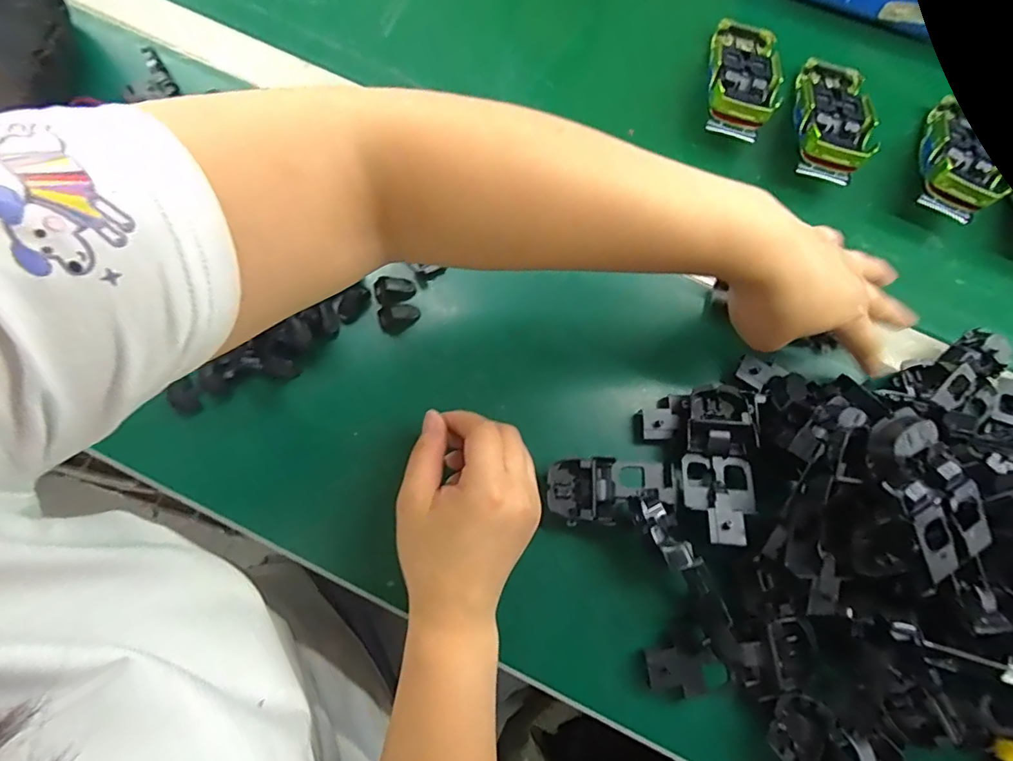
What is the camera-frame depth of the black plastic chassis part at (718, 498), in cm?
31.2
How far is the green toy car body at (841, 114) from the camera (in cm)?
41.1
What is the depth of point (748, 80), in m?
0.41
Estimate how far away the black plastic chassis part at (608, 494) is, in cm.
32.4
